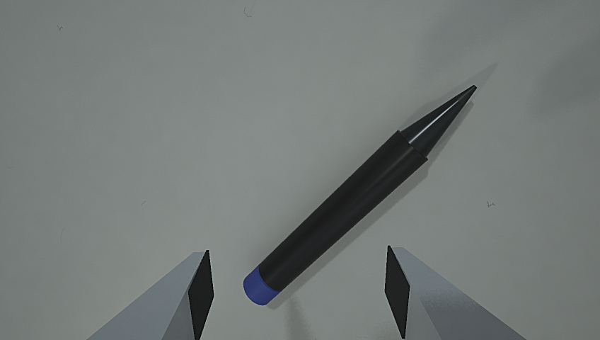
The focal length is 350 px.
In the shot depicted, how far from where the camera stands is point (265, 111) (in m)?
0.17

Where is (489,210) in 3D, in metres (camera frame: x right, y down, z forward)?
(0.083, 0.018, 0.155)

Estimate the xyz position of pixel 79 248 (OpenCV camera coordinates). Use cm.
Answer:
(-13.6, 4.8, 21.8)

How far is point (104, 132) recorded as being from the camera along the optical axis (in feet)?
0.64

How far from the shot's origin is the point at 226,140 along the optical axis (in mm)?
177

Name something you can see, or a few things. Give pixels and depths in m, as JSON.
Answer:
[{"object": "marker", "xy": [352, 201], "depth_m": 0.151}]

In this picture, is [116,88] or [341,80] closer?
[341,80]

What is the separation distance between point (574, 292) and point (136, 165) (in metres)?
0.22

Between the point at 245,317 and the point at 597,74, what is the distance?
0.650 ft

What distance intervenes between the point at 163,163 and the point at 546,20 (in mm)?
183

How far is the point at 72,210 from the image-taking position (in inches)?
8.36

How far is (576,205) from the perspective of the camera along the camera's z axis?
0.480 ft

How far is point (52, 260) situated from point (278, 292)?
0.16m

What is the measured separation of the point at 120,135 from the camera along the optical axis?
19.1cm

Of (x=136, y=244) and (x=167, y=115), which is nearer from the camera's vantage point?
(x=167, y=115)

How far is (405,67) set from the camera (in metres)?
0.15

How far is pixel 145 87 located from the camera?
0.18 m

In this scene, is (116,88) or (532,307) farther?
(116,88)
